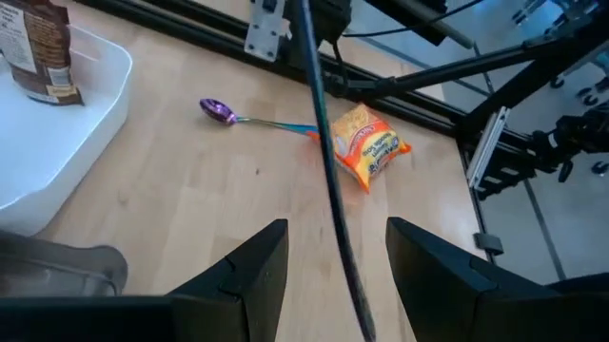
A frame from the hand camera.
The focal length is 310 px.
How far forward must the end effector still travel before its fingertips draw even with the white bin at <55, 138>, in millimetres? 211mm
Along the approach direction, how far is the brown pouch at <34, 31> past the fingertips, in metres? 0.190m
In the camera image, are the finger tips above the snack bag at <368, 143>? No
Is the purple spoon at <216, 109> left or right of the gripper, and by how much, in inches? Left by 5.0in
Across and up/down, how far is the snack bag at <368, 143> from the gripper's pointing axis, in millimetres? Right by 78mm, down by 56mm
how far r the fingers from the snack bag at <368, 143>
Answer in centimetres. 35.5cm
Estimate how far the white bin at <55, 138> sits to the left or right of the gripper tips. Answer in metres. Left by 0.271m
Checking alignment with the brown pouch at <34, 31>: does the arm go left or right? Left
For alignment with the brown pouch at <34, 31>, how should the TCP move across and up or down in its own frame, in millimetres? Left by 244mm, up by 81mm
